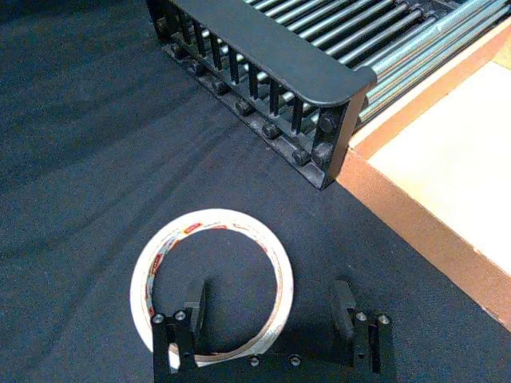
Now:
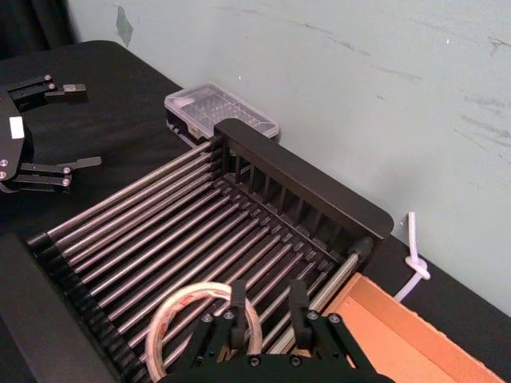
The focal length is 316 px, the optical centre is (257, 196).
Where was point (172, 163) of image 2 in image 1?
out of view
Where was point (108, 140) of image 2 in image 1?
out of view
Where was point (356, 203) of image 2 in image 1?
out of view
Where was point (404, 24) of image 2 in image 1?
out of view
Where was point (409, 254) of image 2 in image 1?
out of view
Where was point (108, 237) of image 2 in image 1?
out of view
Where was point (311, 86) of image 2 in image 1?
out of view
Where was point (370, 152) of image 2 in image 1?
out of view
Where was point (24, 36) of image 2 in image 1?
out of view
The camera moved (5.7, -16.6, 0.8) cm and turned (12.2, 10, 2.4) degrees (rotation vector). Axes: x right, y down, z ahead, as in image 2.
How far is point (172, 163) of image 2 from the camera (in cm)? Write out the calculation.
In image 1: out of view, so can't triangulate
Depth by eye ≈ 32.3 cm
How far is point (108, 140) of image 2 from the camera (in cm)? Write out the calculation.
In image 1: out of view, so can't triangulate
Depth by eye ≈ 45.6 cm
